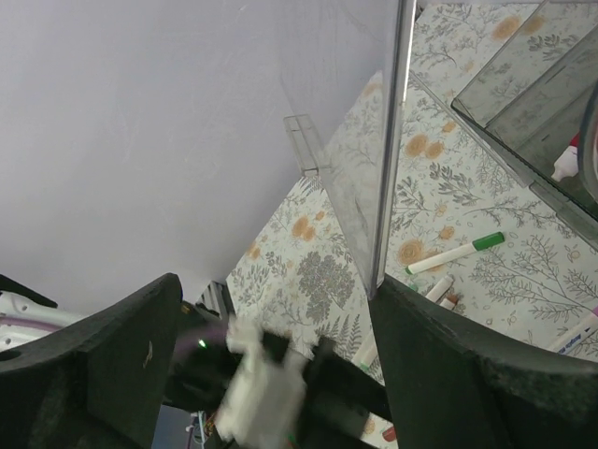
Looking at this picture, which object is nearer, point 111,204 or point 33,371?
point 33,371

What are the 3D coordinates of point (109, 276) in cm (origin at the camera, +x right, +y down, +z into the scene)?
(-42.7, 11.7, 88.3)

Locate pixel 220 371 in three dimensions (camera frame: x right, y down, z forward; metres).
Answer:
(-0.056, 0.105, 0.283)

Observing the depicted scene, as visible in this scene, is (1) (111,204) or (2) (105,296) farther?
(2) (105,296)

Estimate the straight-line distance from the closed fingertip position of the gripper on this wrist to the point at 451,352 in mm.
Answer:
80

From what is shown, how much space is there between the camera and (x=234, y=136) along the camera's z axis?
83.2 centimetres

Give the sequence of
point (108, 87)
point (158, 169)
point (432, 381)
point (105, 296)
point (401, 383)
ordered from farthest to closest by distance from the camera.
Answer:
point (105, 296)
point (158, 169)
point (108, 87)
point (401, 383)
point (432, 381)

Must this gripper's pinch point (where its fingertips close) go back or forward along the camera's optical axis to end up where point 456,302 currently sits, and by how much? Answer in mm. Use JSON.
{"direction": "forward", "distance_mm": 314}

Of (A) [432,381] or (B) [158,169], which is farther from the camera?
(B) [158,169]

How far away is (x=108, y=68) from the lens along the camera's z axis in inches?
27.58

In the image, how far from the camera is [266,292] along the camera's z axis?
771 mm

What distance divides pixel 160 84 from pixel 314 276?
453mm

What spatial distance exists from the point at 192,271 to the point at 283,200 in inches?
10.84

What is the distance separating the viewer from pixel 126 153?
0.776m

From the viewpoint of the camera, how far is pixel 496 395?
0.063 metres

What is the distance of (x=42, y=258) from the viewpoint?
815 mm

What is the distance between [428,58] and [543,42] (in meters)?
0.208

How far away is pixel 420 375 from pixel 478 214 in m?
0.441

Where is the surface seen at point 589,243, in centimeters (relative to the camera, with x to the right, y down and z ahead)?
(26.6, 1.8, 38.3)

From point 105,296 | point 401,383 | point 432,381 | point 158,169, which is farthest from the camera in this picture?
point 105,296

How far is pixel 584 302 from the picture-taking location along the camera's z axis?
0.370 metres

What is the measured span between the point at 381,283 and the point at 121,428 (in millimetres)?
84

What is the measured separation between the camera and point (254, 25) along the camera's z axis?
74.9cm

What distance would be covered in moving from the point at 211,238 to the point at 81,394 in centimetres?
87.0

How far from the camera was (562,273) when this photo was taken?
15.50 inches

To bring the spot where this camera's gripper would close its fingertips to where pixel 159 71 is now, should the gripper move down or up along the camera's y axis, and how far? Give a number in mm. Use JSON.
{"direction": "up", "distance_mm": 301}

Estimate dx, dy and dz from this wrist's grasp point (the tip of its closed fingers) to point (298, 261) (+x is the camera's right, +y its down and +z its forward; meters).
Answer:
(0.007, 0.047, 0.586)
